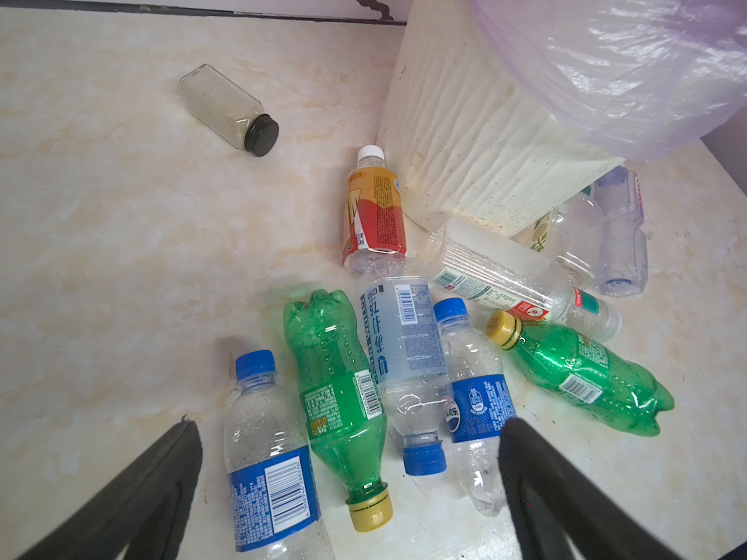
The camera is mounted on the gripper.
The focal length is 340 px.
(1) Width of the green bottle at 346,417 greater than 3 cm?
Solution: yes
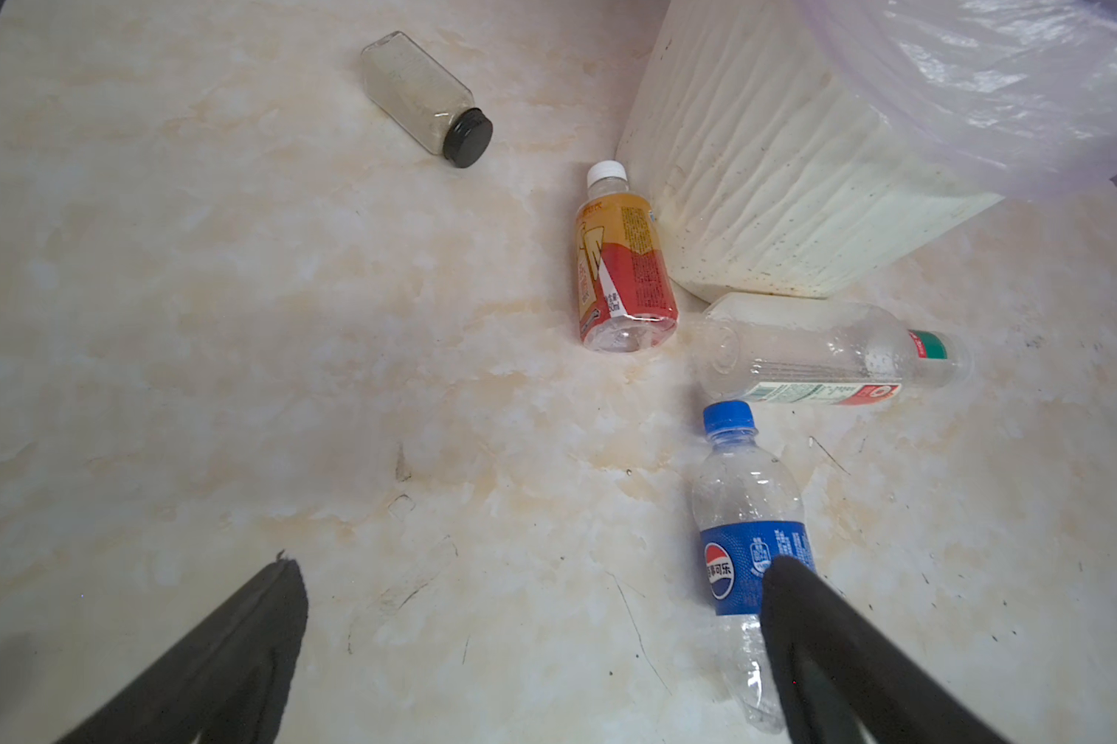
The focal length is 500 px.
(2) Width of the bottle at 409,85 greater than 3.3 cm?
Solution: yes
